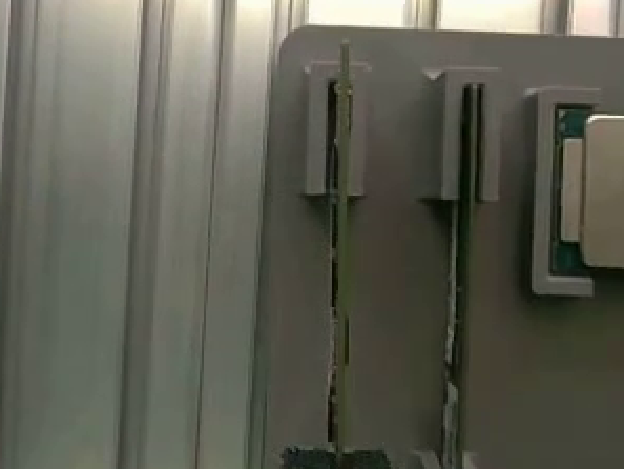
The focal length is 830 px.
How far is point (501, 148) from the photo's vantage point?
24.1cm

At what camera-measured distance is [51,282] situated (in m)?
0.247

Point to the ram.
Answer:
[343, 268]

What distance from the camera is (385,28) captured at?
0.242m

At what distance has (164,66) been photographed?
0.247m

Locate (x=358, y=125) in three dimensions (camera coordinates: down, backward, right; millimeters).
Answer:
(-29, -223, 12)

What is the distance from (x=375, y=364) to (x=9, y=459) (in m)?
0.114

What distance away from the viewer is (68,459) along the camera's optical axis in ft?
0.816

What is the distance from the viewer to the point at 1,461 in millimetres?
249

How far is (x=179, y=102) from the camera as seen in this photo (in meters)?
0.246

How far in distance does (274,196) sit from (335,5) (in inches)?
2.36

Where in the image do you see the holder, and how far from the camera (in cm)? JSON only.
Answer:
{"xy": [622, 417], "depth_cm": 24.7}

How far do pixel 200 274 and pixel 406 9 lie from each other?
0.100 metres

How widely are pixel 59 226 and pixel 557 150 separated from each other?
0.147 m

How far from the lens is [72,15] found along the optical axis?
244mm

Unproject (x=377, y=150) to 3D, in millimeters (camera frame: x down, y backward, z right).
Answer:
(-25, -242, 19)
